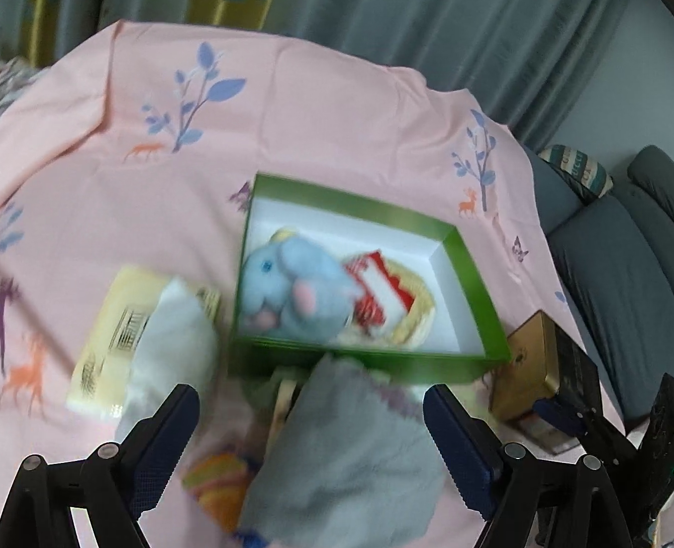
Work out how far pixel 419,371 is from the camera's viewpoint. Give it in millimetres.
about 256 millimetres

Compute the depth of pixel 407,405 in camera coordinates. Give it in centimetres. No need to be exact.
about 22 centimetres

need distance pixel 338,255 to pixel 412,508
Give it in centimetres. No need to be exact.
about 28 centimetres

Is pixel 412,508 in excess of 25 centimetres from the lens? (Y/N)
N

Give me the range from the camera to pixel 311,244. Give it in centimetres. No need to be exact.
about 24 centimetres

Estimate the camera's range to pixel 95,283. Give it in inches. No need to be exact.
about 9 inches

